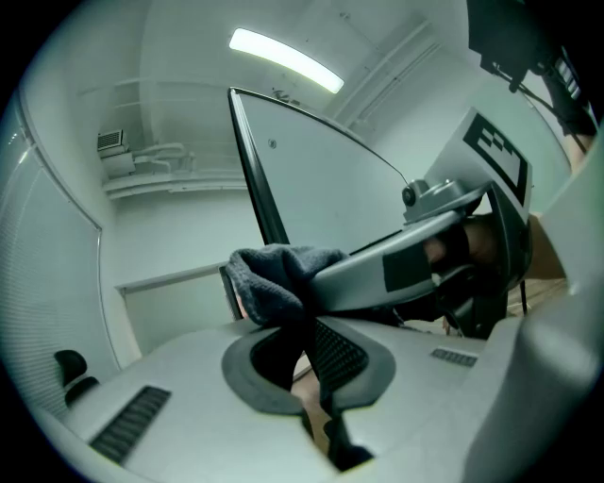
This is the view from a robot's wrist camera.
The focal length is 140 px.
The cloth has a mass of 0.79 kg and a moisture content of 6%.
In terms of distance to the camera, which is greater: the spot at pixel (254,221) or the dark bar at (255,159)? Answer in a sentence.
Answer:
The spot at pixel (254,221) lies farther out.
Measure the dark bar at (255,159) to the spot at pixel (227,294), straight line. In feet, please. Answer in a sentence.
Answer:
They're about 6.2 feet apart.
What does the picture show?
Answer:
A fisheye view from a gripper in a room, with a crumpled grey-blue cloth, a grey device bearing a black-and-white marker, and a large dark-framed panel behind.
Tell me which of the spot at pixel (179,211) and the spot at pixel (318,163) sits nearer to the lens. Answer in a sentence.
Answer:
The spot at pixel (318,163) is closer to the camera.
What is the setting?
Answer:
It is an indoor room with pale walls and pipes along the ceiling.
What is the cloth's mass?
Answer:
The cloth's mass is 0.79 kg.
